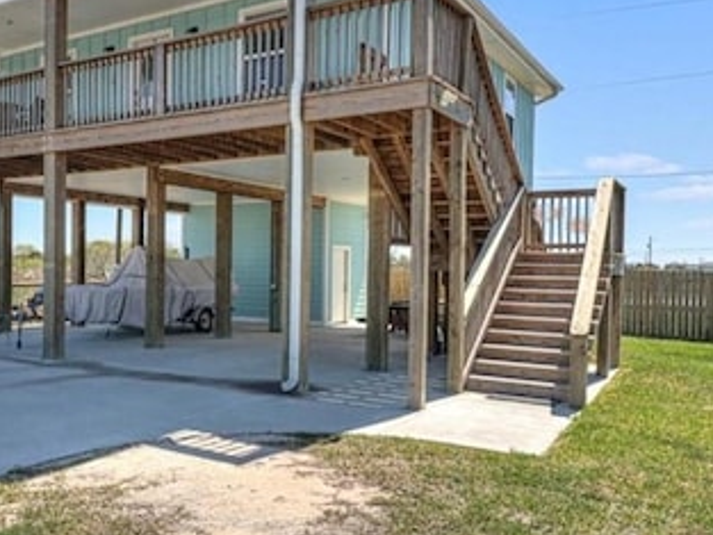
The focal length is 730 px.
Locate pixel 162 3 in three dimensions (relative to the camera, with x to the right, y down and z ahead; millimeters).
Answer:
(-3177, -4359, 11578)

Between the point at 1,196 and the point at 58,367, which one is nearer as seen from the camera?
the point at 58,367

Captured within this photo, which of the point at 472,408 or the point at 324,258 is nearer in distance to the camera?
the point at 472,408

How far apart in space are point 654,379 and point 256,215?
10.7m

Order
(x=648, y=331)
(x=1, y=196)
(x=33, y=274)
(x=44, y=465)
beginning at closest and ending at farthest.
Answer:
(x=44, y=465), (x=1, y=196), (x=648, y=331), (x=33, y=274)

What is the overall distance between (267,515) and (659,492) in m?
2.53

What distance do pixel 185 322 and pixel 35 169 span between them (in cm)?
440

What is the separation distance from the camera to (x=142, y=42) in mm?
11906

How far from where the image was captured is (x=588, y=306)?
8382mm

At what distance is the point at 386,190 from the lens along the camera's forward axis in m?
10.0

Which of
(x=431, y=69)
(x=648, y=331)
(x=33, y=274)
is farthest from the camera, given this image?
(x=33, y=274)

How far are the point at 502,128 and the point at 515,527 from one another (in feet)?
23.1

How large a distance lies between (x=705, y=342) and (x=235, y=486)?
13062 mm

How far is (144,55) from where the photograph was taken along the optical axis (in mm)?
9643

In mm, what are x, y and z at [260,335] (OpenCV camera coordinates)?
(-1973, 1378, 14815)

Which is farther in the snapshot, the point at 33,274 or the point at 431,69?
the point at 33,274

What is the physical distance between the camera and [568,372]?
28.0 ft

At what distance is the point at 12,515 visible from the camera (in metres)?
3.91

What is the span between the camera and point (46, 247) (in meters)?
10.3

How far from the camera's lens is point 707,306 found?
15.8 metres

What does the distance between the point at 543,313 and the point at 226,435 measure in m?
4.89

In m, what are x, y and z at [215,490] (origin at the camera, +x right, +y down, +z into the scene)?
(-0.91, 1.43, 4.67)

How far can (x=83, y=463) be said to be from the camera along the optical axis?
5074 mm
